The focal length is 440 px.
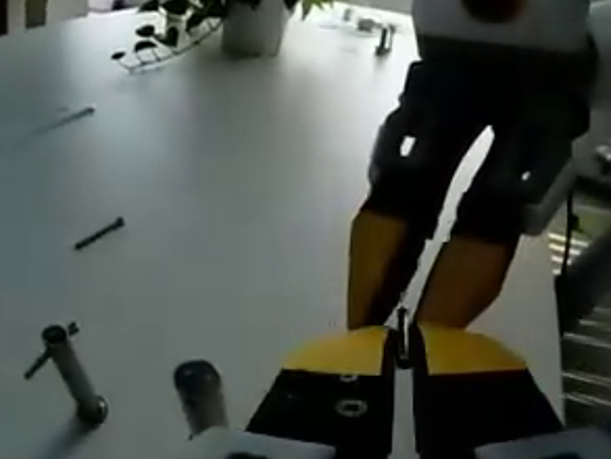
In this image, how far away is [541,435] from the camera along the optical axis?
63mm

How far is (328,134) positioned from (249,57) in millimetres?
381

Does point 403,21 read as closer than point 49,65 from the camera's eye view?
No

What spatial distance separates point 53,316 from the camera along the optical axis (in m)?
0.26

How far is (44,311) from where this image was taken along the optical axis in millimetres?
261

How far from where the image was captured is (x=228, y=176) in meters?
0.44

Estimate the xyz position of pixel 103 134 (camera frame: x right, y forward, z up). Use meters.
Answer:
(-0.245, 0.480, 0.098)

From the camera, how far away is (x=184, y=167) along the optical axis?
0.44 metres

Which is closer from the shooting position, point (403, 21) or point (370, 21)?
point (370, 21)

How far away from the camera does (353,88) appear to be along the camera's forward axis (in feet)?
2.39

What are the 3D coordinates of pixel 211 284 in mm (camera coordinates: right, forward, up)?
(-67, 310, -41)

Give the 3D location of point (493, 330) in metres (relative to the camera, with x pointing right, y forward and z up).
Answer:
(0.127, 0.288, -0.076)

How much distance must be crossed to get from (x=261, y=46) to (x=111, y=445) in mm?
786

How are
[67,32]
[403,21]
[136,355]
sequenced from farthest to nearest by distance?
[403,21], [67,32], [136,355]

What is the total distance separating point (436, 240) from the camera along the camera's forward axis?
37.7cm

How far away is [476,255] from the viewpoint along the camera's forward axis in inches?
5.60

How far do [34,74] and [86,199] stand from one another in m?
0.43

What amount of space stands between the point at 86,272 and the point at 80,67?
0.54m

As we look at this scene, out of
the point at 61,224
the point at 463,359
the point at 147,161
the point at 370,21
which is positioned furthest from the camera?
the point at 370,21

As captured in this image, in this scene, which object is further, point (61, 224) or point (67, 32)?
point (67, 32)

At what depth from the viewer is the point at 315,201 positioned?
16.35 inches

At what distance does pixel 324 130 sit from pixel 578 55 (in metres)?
0.43

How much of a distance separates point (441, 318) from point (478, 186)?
52mm
